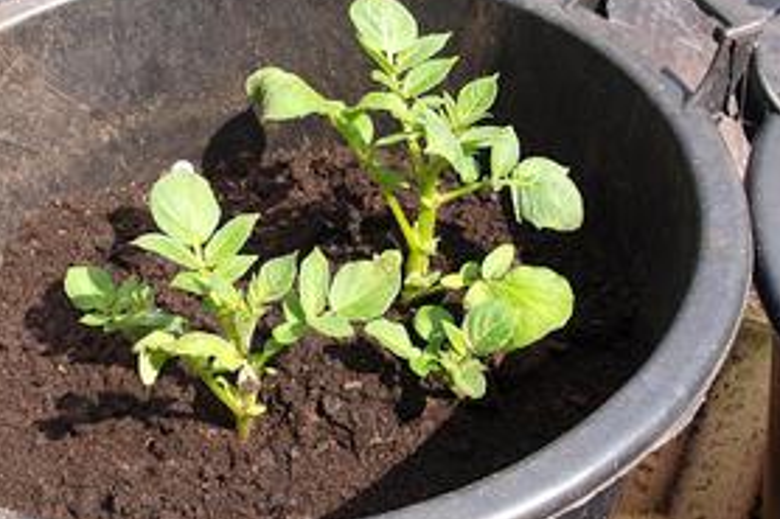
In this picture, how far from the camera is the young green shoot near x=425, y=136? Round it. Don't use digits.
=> Forty-five inches.
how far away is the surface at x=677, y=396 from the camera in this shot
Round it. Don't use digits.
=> Thirty-eight inches.
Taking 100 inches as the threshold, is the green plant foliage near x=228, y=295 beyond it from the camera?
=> No.
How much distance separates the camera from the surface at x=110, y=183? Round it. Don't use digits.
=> Forty-eight inches.
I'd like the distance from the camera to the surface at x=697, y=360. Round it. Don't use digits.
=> Thirty-eight inches.
